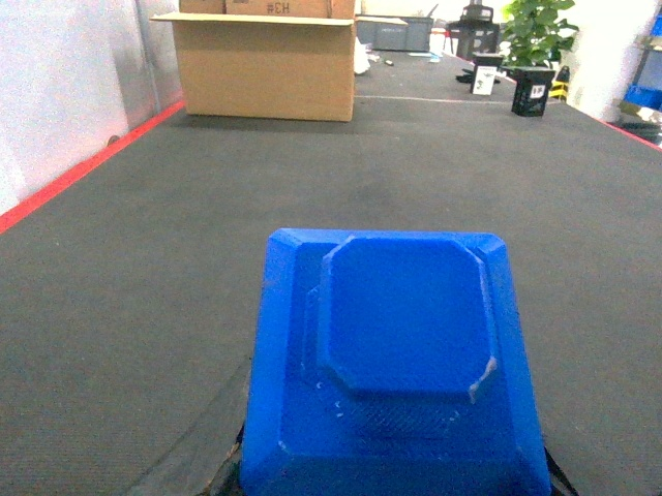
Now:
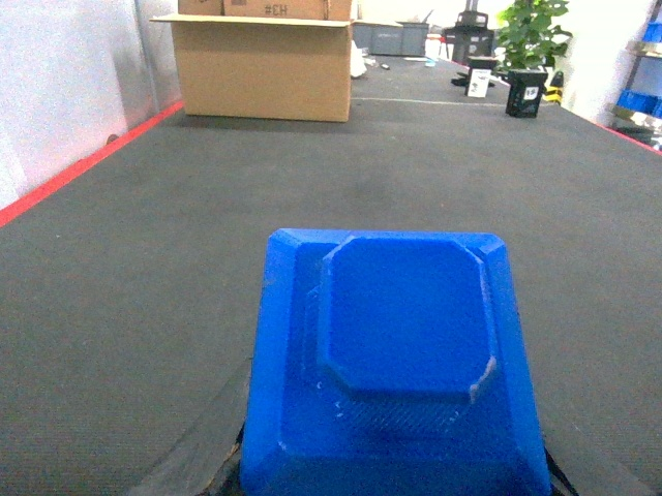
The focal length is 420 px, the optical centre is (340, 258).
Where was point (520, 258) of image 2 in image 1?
[528, 266]
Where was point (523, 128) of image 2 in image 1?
[529, 127]
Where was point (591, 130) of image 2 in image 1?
[597, 129]
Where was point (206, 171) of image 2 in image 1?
[207, 173]
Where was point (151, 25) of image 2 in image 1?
[152, 24]
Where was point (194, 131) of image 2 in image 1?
[196, 132]
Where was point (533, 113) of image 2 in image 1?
[539, 111]
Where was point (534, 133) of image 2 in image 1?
[540, 133]
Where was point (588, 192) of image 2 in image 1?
[596, 195]
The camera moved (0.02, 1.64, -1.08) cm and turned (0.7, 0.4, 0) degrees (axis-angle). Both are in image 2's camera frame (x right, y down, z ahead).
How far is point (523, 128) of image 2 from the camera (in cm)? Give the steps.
In image 1: (529, 127)
Lens distortion: small
Without the rotation = (529, 127) rotated by (-0.7, -0.4, 0) degrees = (525, 133)
Disparity in y = 133 − 128 = 5 px, too small to triangulate
Depth ≈ 119.8 cm
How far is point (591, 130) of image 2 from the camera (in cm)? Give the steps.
In image 1: (597, 129)
Lens distortion: small
Without the rotation = (597, 129) rotated by (-0.7, -0.4, 0) degrees = (592, 135)
Disparity in y = 135 − 130 = 5 px, too small to triangulate
Depth ≈ 120.9 cm
